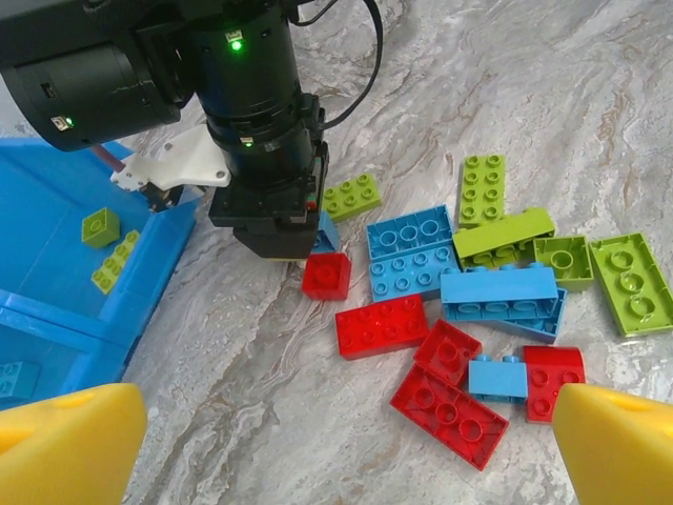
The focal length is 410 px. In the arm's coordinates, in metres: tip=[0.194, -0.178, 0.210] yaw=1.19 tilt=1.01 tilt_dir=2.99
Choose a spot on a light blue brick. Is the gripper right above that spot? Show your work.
Light blue brick: pixel (494, 381)
Where the gripper would land: (454, 455)
Offset right in the image: about 0.028 m
Offset up in the image: about 0.037 m
Image right, in the arm's axes = (cos(yaw), sin(yaw)) = (cos(1.19), sin(1.19)) = (0.372, 0.928)
Image up, in the arm's axes = (-sin(yaw), cos(yaw)) = (-0.928, 0.372)
Move = offset right * image right + offset up * image up = 0.028 * (0.372, 0.928) + 0.037 * (-0.928, 0.372) = (-0.024, 0.040) m
Goal = tip + move = (0.194, -0.178) + (-0.024, 0.040) = (0.170, -0.138) m
Length of the move = sqrt((-0.024)^2 + 0.040^2) = 0.047 m
Lined up (within 0.02 m)? 0.047 >= 0.02, so no
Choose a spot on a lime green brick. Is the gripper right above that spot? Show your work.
Lime green brick: pixel (636, 289)
Where the gripper would land: (454, 455)
Offset right in the image: about 0.120 m
Offset up in the image: about 0.089 m
Image right, in the arm's axes = (cos(yaw), sin(yaw)) = (cos(1.19), sin(1.19)) = (0.372, 0.928)
Image up, in the arm's axes = (-sin(yaw), cos(yaw)) = (-0.928, 0.372)
Move = offset right * image right + offset up * image up = 0.120 * (0.372, 0.928) + 0.089 * (-0.928, 0.372) = (-0.038, 0.144) m
Goal = tip + move = (0.194, -0.178) + (-0.038, 0.144) = (0.156, -0.034) m
Length of the move = sqrt((-0.038)^2 + 0.144^2) = 0.149 m
Lined up (within 0.02 m)? 0.149 >= 0.02, so no
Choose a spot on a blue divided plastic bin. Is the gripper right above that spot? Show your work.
Blue divided plastic bin: pixel (61, 326)
Where the gripper would land: (454, 455)
Offset right in the image: about -0.268 m
Offset up in the image: about 0.089 m
Image right, in the arm's axes = (cos(yaw), sin(yaw)) = (cos(1.19), sin(1.19)) = (0.372, 0.928)
Image up, in the arm's axes = (-sin(yaw), cos(yaw)) = (-0.928, 0.372)
Move = offset right * image right + offset up * image up = -0.268 * (0.372, 0.928) + 0.089 * (-0.928, 0.372) = (-0.182, -0.216) m
Goal = tip + move = (0.194, -0.178) + (-0.182, -0.216) = (0.012, -0.394) m
Length of the move = sqrt((-0.182)^2 + (-0.216)^2) = 0.282 m
Lined up (within 0.02 m)? 0.282 >= 0.02, so no
